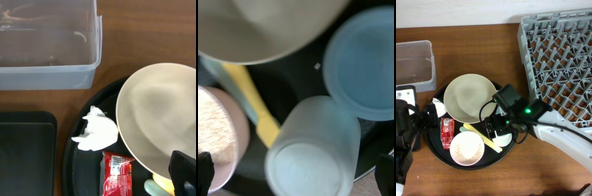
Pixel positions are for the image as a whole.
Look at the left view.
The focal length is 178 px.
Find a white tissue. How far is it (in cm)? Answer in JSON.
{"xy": [95, 131], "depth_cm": 28.8}
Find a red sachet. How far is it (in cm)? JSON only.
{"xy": [117, 174], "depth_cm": 28.4}
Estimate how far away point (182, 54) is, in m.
0.40
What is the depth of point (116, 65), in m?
0.39
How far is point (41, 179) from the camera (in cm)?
29.2
